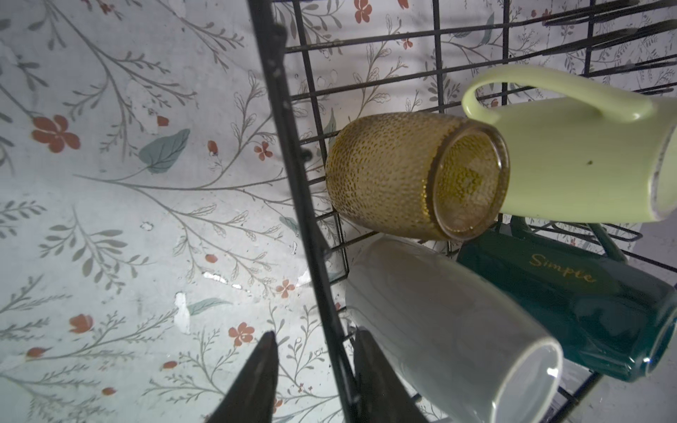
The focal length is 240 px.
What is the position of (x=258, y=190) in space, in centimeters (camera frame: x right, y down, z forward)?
(-4.3, -1.3, 17.2)

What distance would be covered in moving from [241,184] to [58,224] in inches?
3.99

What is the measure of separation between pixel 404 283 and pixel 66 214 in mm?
199

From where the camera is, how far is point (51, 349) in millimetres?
142

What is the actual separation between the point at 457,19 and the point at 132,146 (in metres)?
0.275

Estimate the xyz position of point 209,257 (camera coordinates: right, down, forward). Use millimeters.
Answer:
(-76, 31, 167)

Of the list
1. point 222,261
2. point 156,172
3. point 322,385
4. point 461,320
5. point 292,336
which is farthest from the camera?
point 322,385

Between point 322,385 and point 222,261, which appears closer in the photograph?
point 222,261

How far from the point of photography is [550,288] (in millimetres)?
168

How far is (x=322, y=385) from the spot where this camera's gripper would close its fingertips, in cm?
17.2

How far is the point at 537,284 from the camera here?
0.175m

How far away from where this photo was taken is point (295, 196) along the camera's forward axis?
0.191 feet

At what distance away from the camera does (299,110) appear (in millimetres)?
172

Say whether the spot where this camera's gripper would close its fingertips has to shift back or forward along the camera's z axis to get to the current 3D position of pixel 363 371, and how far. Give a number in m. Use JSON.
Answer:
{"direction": "back", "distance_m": 0.017}

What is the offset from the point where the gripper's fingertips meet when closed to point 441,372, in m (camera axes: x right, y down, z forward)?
(0.058, 0.020, 0.016)

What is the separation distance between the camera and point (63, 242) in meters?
0.135

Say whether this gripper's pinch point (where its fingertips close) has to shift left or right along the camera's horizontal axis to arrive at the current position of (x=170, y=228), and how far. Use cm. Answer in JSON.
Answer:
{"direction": "left", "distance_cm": 9.5}

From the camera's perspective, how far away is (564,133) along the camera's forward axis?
0.143 metres

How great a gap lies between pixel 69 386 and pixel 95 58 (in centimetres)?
18.6

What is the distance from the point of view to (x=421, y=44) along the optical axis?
202 millimetres

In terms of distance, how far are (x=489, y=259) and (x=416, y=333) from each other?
12.8 cm

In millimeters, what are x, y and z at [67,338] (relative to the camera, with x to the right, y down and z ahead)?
(-152, 74, 144)

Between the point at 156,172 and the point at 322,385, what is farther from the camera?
the point at 322,385

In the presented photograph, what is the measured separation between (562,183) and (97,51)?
0.270 m

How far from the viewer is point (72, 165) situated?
131 mm

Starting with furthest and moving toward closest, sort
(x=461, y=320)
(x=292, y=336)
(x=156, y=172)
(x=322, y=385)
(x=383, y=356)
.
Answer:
1. (x=322, y=385)
2. (x=292, y=336)
3. (x=156, y=172)
4. (x=461, y=320)
5. (x=383, y=356)

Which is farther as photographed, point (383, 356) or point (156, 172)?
point (156, 172)
